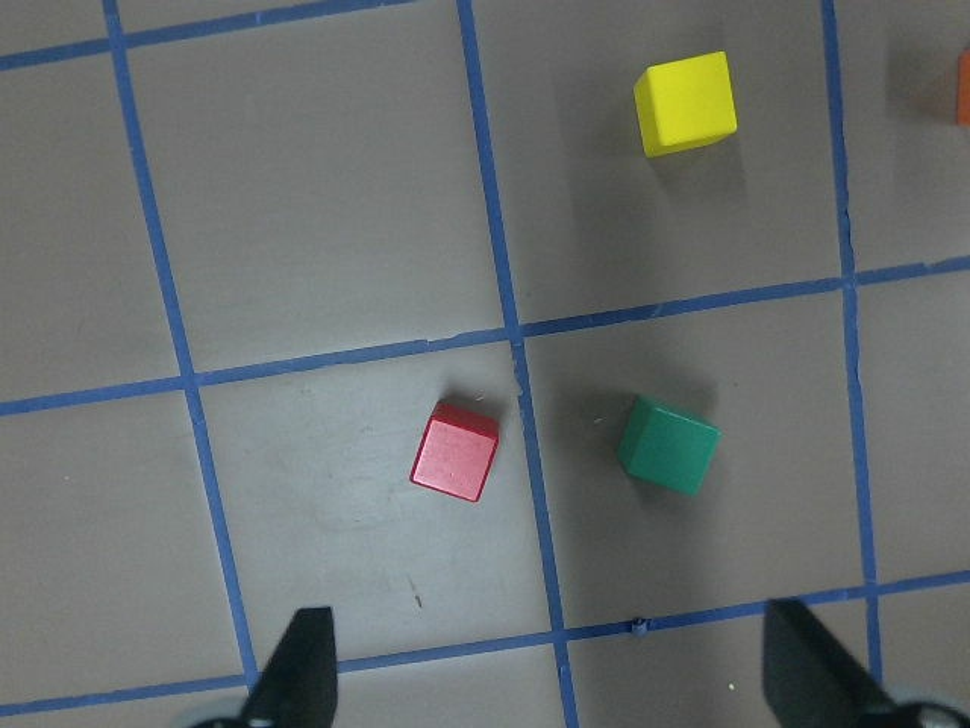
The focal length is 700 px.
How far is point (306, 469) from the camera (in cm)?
52.3
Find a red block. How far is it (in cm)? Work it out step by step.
Position in the image: (459, 443)
Endpoints: (443, 492), (469, 413)
Apparent size = sqrt((469 - 443)^2 + (492 - 413)^2) = 83 px
Physical size: about 5.8 cm
Distance = focal length * physical size / apparent size = 700 * 5.8 / 83 = 48.9 cm
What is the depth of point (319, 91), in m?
0.481
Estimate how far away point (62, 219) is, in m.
0.494
